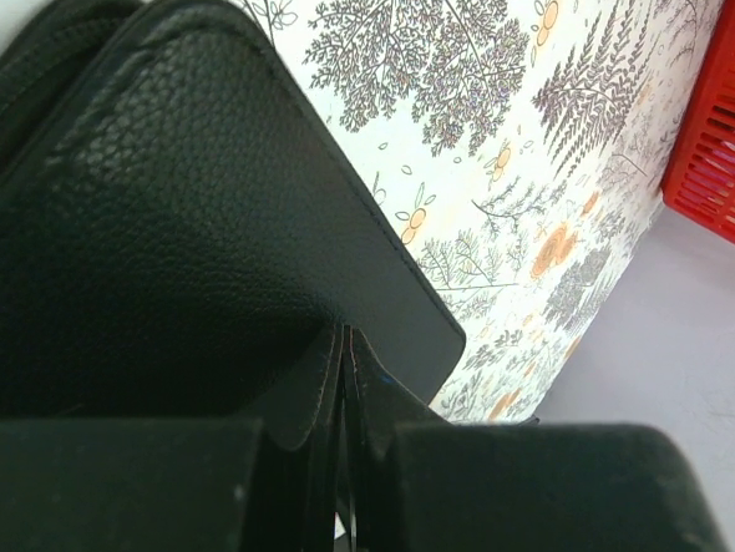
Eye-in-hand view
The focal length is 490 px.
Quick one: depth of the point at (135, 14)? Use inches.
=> around 3.2 in
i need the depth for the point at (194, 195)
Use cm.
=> around 9.9 cm
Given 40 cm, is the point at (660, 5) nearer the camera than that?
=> yes
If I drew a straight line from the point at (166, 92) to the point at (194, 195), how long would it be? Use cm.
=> around 2.1 cm
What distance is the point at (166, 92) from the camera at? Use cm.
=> around 8.5 cm
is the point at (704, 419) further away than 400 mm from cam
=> yes
